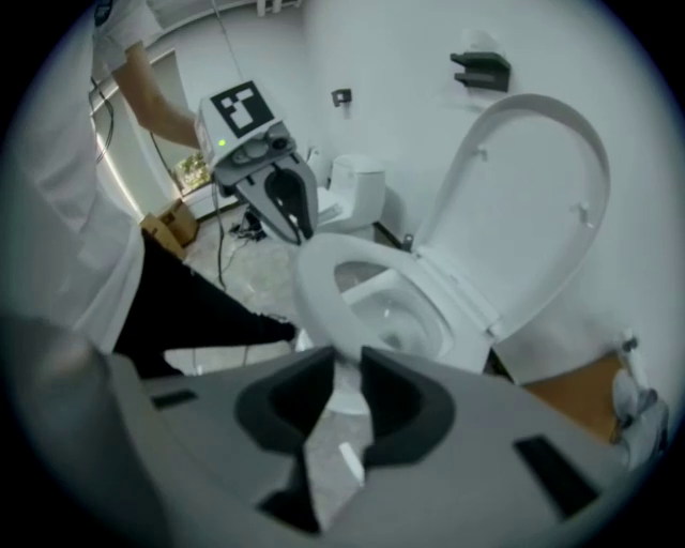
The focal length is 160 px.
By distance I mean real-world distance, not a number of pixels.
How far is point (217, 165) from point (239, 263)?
1.378 metres

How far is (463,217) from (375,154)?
0.905m

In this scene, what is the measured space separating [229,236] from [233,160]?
6.075 feet

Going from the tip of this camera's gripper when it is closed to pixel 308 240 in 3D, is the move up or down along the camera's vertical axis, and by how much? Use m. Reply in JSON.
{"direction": "up", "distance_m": 0.091}

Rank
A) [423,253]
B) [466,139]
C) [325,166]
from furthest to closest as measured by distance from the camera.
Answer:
[325,166] → [423,253] → [466,139]

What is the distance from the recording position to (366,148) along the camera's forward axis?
1030 mm

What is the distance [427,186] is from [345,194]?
44.5 cm

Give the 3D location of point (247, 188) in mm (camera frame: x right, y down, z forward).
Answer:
(-111, -90, 154)

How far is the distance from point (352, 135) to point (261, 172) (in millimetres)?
1381

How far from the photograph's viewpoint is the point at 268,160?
0.159m

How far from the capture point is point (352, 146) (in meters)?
1.181

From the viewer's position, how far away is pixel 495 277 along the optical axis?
328 mm

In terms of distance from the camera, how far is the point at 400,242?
1.150 meters

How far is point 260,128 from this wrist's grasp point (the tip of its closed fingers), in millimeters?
212

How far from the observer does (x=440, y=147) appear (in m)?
0.540

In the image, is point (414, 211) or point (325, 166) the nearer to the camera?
point (414, 211)

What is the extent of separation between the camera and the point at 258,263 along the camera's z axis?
124.2cm

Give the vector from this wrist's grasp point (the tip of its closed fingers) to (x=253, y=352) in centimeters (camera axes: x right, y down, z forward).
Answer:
(-51.1, 41.4, 65.8)

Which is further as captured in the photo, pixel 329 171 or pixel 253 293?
pixel 329 171

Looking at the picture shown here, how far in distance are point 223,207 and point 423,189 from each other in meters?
2.518

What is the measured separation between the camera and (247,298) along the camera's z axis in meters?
1.023

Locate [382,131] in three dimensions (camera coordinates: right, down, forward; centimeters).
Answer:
(22.6, -85.7, 80.7)

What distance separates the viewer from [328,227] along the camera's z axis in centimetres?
86.2

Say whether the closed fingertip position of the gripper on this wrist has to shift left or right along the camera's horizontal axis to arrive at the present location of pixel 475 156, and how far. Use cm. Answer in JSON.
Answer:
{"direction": "right", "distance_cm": 32.6}

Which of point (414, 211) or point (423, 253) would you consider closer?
point (423, 253)

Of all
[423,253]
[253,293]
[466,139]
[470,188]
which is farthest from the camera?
[253,293]

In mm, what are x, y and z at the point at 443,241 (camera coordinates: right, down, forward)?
(307, -87, 459)
